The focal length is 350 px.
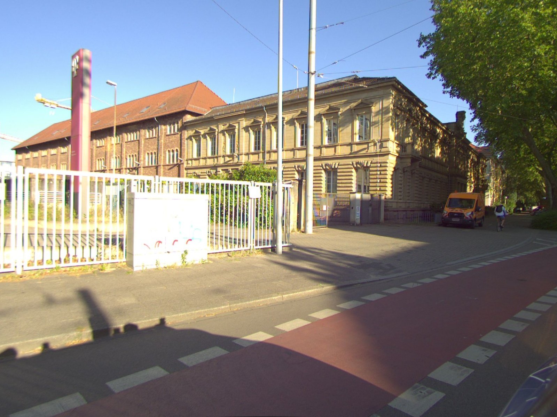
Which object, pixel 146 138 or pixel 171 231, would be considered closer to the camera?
pixel 171 231

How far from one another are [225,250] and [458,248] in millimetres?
8496

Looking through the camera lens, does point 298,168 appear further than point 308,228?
Yes

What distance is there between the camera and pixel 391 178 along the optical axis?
85.2 feet

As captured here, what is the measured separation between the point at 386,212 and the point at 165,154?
93.7 ft

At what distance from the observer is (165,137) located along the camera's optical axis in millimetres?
42593

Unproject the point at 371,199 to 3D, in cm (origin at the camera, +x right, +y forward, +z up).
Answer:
(636, 2406, 60)

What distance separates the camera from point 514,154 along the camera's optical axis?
68249mm

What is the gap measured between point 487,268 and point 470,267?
1.20ft

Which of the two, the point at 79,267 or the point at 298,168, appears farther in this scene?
the point at 298,168

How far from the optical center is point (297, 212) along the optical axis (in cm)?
1652

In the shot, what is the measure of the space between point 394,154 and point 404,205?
16.0 ft

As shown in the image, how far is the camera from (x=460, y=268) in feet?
28.6

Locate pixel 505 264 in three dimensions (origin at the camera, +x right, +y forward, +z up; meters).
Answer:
(5.94, 9.36, -1.42)

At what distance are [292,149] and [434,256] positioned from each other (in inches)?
858

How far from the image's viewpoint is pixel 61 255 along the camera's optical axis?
6832mm

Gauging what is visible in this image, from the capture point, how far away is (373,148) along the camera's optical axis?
26.5 metres

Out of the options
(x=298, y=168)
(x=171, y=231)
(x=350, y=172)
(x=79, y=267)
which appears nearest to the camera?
(x=79, y=267)

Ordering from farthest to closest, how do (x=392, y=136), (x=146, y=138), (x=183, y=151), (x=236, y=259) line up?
1. (x=146, y=138)
2. (x=183, y=151)
3. (x=392, y=136)
4. (x=236, y=259)

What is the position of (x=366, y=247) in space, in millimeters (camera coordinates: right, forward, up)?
(2910, 11657, -1264)

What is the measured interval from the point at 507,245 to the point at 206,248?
40.6ft

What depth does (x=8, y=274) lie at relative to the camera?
5817mm

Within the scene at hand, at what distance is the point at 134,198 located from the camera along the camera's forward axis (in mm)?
6899
